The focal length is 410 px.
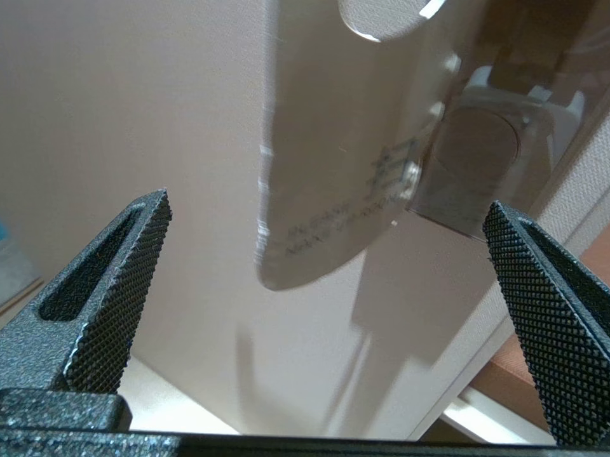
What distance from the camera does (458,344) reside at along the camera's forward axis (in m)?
0.300

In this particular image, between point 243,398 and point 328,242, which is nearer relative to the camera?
point 328,242

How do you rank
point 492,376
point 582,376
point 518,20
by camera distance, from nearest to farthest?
point 582,376
point 518,20
point 492,376

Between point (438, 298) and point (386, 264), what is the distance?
0.133ft

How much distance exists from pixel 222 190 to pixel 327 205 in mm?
198

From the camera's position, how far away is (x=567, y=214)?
0.198 m

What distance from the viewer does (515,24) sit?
14.8 centimetres

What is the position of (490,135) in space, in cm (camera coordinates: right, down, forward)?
(7.9, -4.0, 17.8)

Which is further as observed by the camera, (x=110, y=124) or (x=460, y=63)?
(x=110, y=124)

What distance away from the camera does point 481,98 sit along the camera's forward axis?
6.67 inches

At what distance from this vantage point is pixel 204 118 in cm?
29.1

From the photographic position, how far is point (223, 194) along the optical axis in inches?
13.26

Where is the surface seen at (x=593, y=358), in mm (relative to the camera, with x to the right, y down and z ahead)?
(51, 23, 75)

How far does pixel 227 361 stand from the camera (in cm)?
60.4

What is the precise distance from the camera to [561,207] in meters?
0.197

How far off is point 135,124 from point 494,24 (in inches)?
11.27

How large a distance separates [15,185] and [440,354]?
0.670 metres

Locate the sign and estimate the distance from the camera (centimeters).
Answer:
[326,191], 14.7 centimeters
